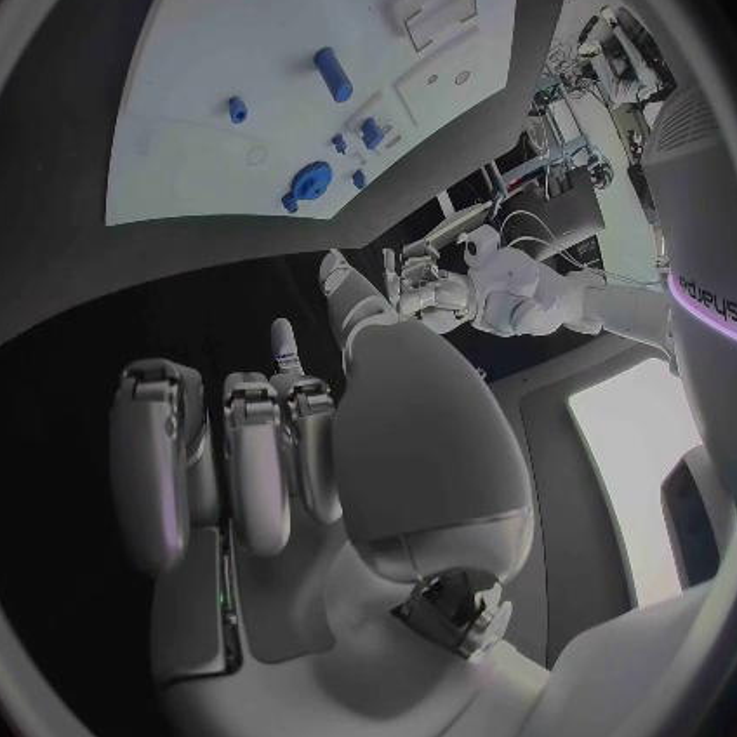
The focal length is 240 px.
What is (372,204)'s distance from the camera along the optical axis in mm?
491

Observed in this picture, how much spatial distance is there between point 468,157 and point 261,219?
0.51 meters

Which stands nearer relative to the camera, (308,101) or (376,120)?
(308,101)

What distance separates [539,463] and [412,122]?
2.09m

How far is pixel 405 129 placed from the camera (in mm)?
263

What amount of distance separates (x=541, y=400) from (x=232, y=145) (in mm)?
2841

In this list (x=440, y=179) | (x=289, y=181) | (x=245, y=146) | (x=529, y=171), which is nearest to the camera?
(x=245, y=146)

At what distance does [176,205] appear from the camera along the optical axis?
0.16 metres

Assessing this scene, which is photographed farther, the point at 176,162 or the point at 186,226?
the point at 186,226

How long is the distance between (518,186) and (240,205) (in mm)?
1722

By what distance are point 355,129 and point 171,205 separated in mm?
218

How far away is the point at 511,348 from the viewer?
8.858ft

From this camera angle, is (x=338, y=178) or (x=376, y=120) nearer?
(x=376, y=120)

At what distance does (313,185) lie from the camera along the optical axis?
26.7cm

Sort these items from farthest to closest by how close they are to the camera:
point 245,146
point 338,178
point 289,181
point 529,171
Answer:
1. point 529,171
2. point 338,178
3. point 289,181
4. point 245,146

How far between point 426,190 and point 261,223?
47.6cm

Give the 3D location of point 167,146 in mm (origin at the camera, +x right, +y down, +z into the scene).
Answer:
(-155, -138, 105)

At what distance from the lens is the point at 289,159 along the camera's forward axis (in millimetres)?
216

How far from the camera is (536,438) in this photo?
1785 millimetres

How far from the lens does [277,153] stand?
0.20m

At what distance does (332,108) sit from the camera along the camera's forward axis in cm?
17.7

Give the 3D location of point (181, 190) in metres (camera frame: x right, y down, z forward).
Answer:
(-0.179, -0.137, 0.153)

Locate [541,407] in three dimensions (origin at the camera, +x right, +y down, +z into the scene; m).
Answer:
(1.786, 0.344, 2.047)
